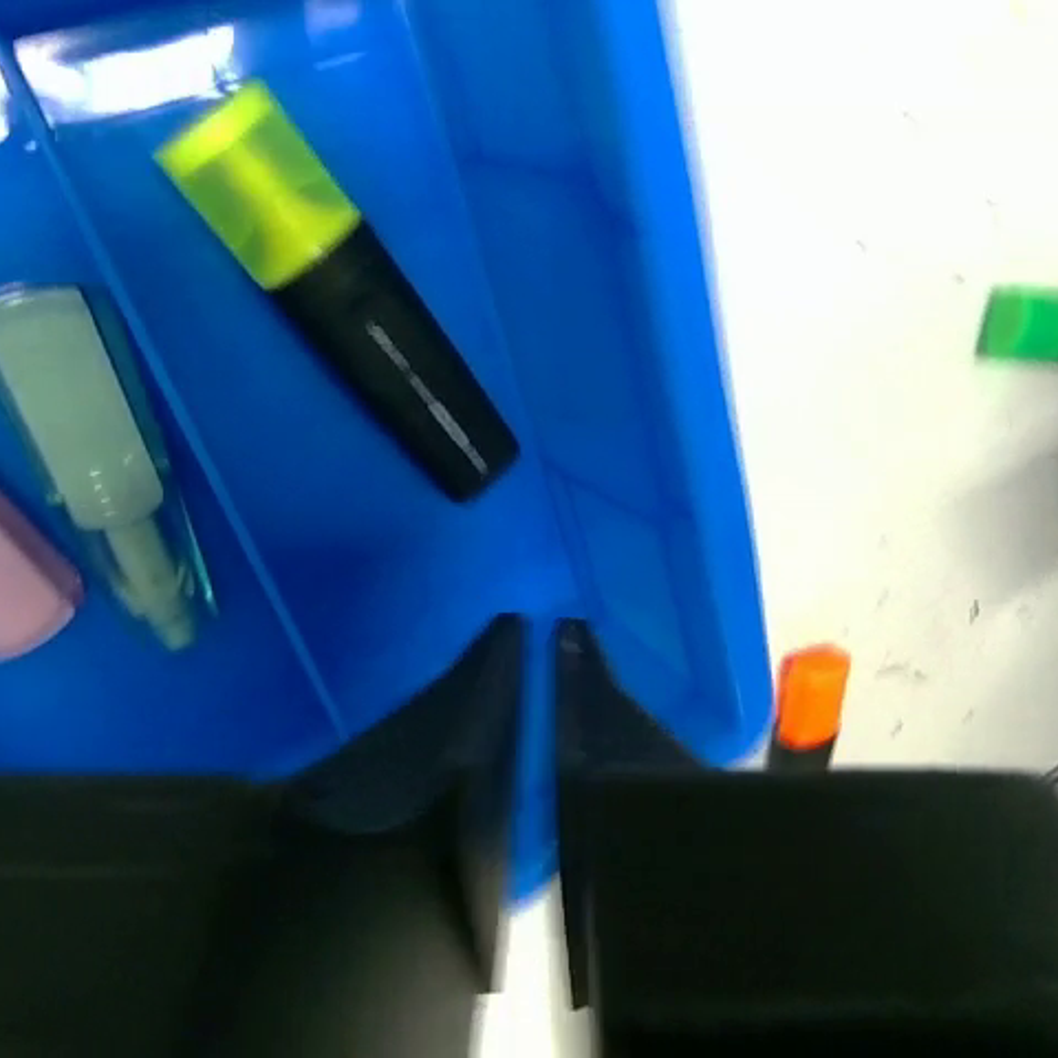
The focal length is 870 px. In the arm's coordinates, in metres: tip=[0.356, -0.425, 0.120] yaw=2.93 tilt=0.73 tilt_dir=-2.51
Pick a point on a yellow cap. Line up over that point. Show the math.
Yellow cap: at (241, 164)
Spot straight below the gripper: (369, 491)
Offset right in the picture ≈ -0.026 m
Offset up in the picture ≈ 0.077 m
Picture right, in the arm's axes = (cos(yaw), sin(yaw)) = (cos(2.93), sin(2.93)) = (-0.978, 0.210)
Picture up, in the arm's axes = (-sin(yaw), cos(yaw)) = (-0.210, -0.978)
Move = offset right × picture right + offset up × picture up = -0.026 × (-0.978, 0.210) + 0.077 × (-0.210, -0.978) = (0.009, -0.081) m
New position = tip + move = (0.356, -0.425) + (0.009, -0.081) = (0.365, -0.506) m
Length of the move = √(0.009² + (-0.081)²) = 0.081 m
Lined up to begin with (within 0.02 m)? 0.081 ≥ 0.02, so no
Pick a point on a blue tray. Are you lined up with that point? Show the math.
Blue tray: at (501, 133)
Spot straight below the gripper: (369, 491)
Offset right in the picture ≈ 0.024 m
Offset up in the picture ≈ 0.084 m
Picture right, in the arm's axes = (cos(yaw), sin(yaw)) = (cos(2.93), sin(2.93)) = (-0.978, 0.210)
Picture up, in the arm's axes = (-sin(yaw), cos(yaw)) = (-0.210, -0.978)
Move = offset right × picture right + offset up × picture up = 0.024 × (-0.978, 0.210) + 0.084 × (-0.210, -0.978) = (-0.041, -0.077) m
New position = tip + move = (0.356, -0.425) + (-0.041, -0.077) = (0.315, -0.502) m
Length of the move = √((-0.041)² + (-0.077)²) = 0.087 m
Lined up (within 0.02 m)? 0.087 ≥ 0.02, so no
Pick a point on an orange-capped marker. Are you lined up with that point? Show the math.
Orange-capped marker: at (814, 673)
Spot straight below the gripper: (369, 491)
Offset right in the picture ≈ 0.161 m
Offset up in the picture ≈ -0.096 m
Picture right, in the arm's axes = (cos(yaw), sin(yaw)) = (cos(2.93), sin(2.93)) = (-0.978, 0.210)
Picture up, in the arm's axes = (-sin(yaw), cos(yaw)) = (-0.210, -0.978)
Move = offset right × picture right + offset up × picture up = 0.161 × (-0.978, 0.210) + (-0.096) × (-0.210, -0.978) = (-0.137, 0.128) m
New position = tip + move = (0.356, -0.425) + (-0.137, 0.128) = (0.219, -0.297) m
Length of the move = √((-0.137)² + 0.128²) = 0.187 m
Lined up (within 0.02 m)? 0.187 ≥ 0.02, so no
